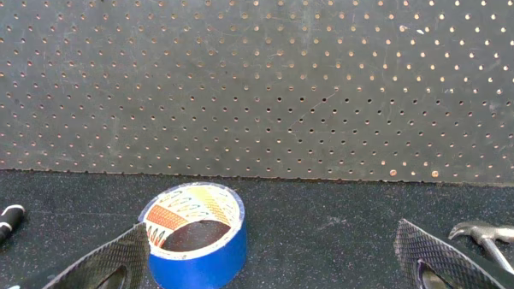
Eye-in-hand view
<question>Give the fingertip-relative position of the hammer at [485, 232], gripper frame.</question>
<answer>Right by 19.9 cm, down by 13.0 cm, forward by 12.0 cm</answer>
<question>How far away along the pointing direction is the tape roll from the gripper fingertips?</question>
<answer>Roughly 14.5 cm</answer>
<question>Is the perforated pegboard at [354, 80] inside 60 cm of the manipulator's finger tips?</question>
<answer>Yep</answer>
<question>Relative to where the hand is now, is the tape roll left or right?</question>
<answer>Left</answer>
